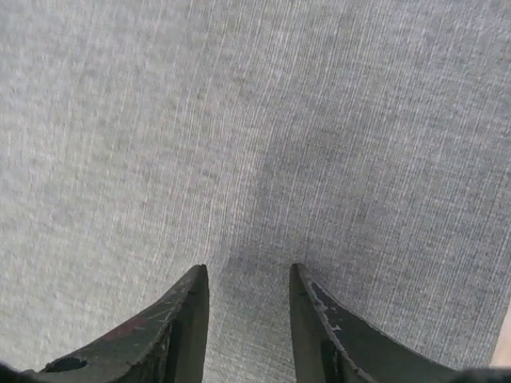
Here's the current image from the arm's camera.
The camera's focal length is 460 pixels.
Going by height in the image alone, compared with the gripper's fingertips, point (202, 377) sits lower.
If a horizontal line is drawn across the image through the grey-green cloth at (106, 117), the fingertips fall below it.
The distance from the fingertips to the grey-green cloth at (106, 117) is 7.7 cm.
